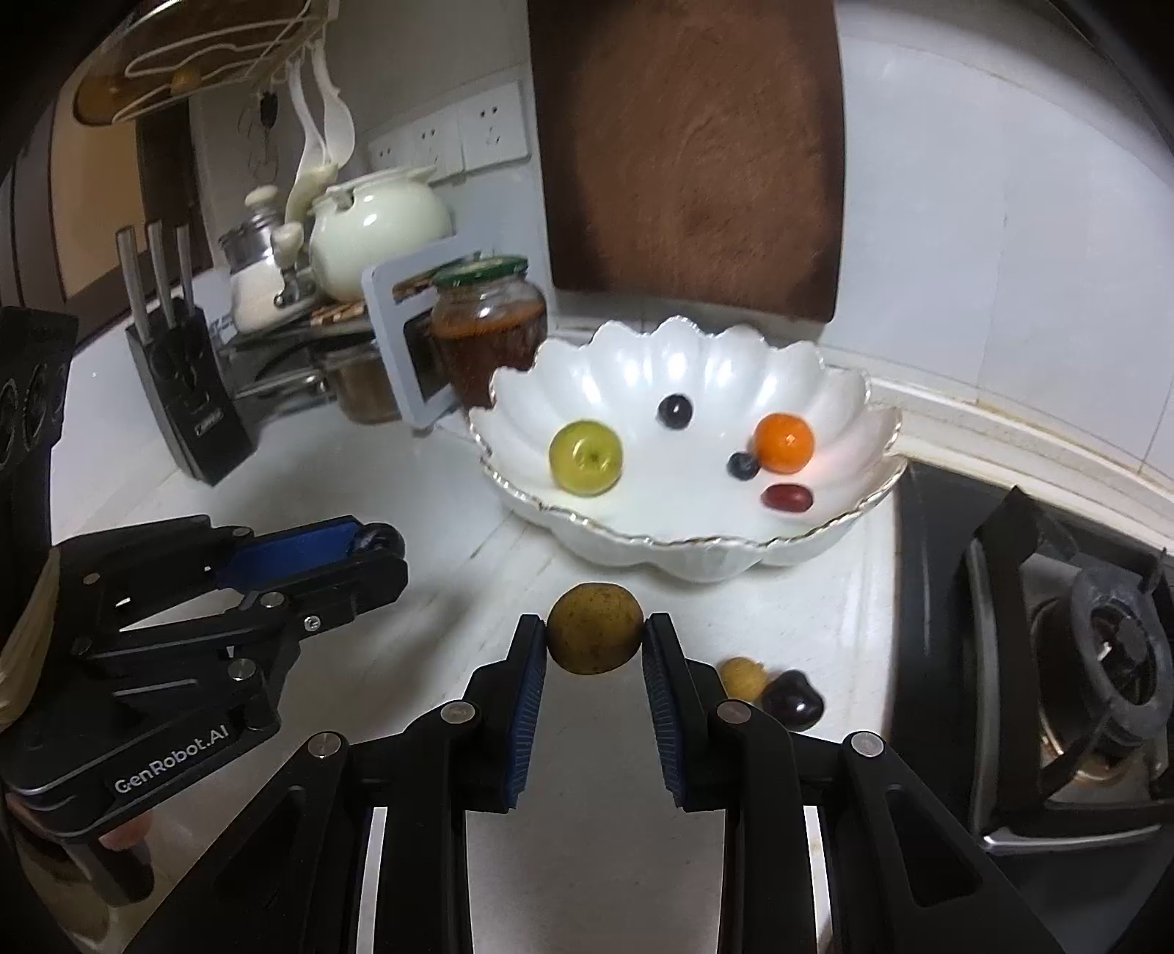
Query: If you start at the dark cherry and move toward the white scalloped bowl at (837,390) in the picture, do you go down or up?
Result: up
Query: Looking at this image, is the green apple too wide for a gripper whose fingers open to 120 mm? (yes/no)
Result: No
Query: Moving the white scalloped bowl at (837,390) horizontally to reach the green apple: right or left?
Result: left
Query: To reach the red date, does the green apple need to go left or right, judging by the image?
Result: right
